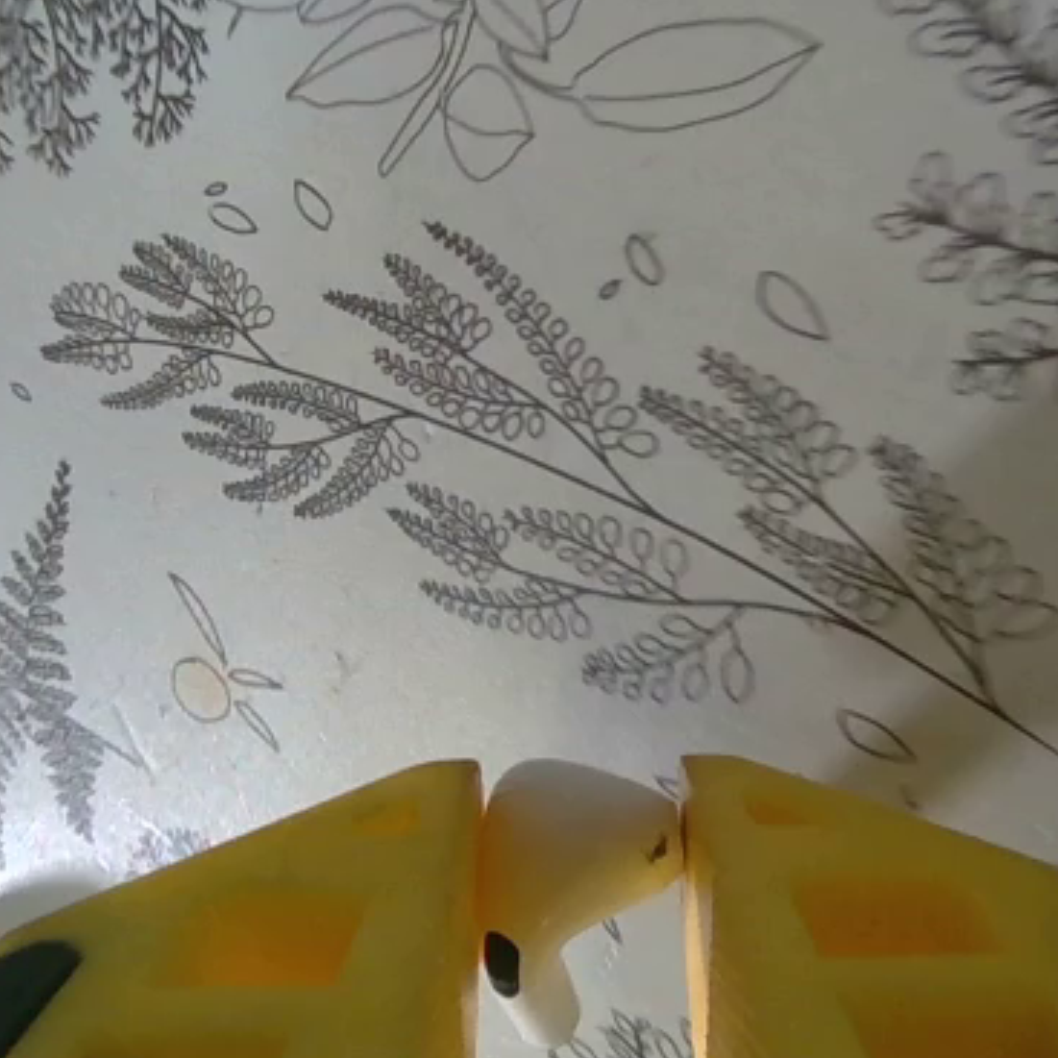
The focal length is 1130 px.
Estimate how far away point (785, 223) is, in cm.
9.0
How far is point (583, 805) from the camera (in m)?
0.091
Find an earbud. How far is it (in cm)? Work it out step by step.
Pixel: (566, 843)
Endpoints: (488, 976), (624, 778)
Size in the image = sqrt((624 - 488)**2 + (976 - 778)**2) = 240 px
Actual size ~ 2.0 cm
Distance from the camera = focal length * actual size / size in the image = 1130 * 2.0 / 240 = 9.4 cm
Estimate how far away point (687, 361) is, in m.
0.096
